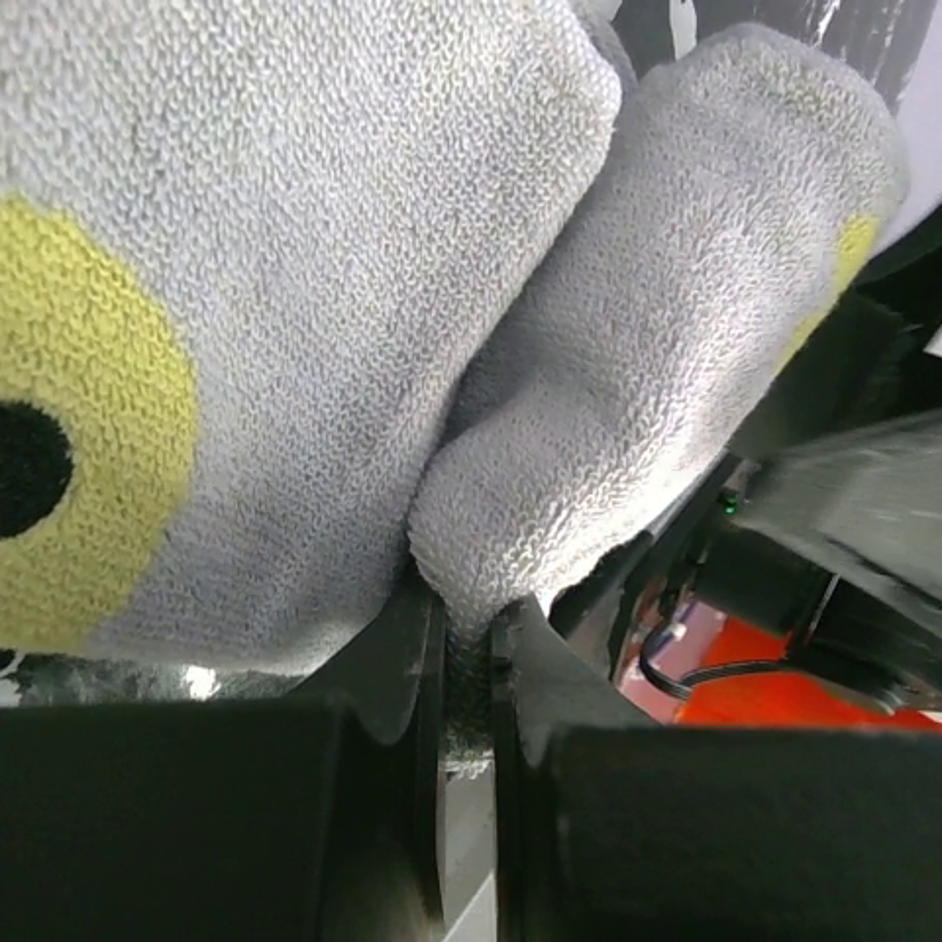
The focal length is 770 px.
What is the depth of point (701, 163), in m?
0.124
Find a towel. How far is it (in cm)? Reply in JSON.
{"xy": [742, 197], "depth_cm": 12.3}
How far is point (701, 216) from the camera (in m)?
0.122
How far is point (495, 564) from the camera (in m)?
0.117
